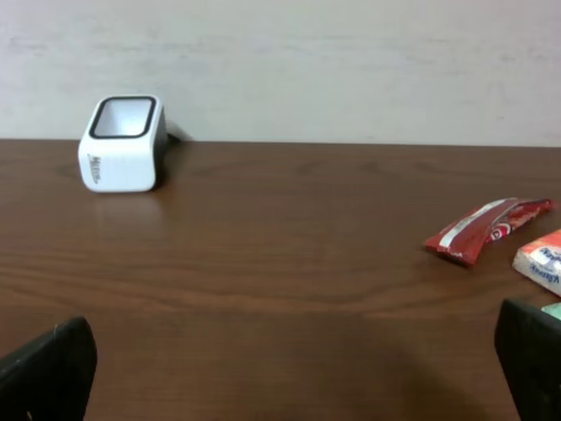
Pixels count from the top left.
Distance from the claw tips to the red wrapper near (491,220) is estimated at 35.4 centimetres.
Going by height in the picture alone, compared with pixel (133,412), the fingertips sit higher.
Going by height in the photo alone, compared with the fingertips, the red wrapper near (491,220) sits higher.
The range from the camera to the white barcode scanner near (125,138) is 46.5 centimetres.
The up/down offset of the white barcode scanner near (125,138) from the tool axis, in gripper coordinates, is 5.7 centimetres down.
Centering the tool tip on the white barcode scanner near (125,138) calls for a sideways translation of 18.9 centimetres left.
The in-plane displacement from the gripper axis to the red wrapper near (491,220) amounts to 19.9 centimetres right and 10.8 centimetres down.
